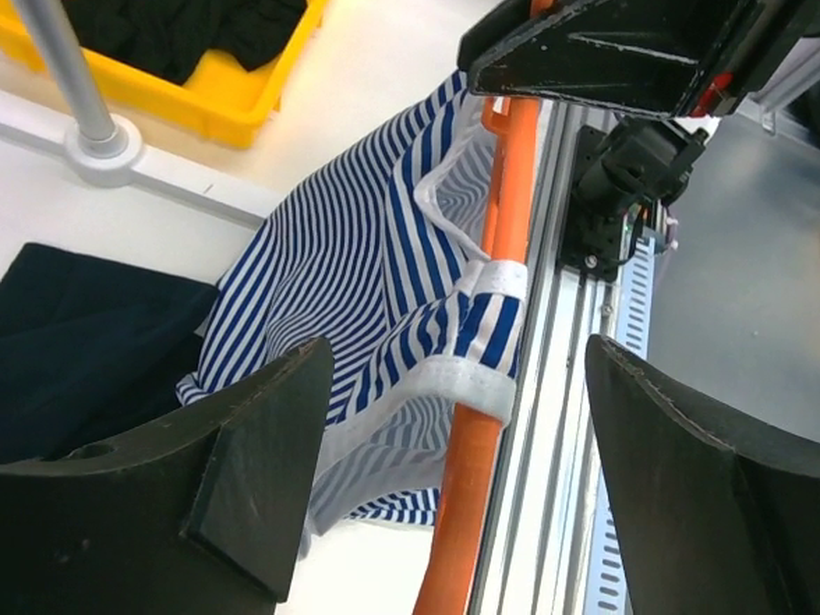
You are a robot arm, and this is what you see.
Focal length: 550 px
- How far forward, along the gripper's axis, is the black garment seen at (x=98, y=342) from the tips of the jaws? In meters, please. Format: JSON
- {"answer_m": 0.131}
- Which way to the black garment seen at (x=98, y=342) from the tool tip, left or right? Format: JSON
- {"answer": "left"}
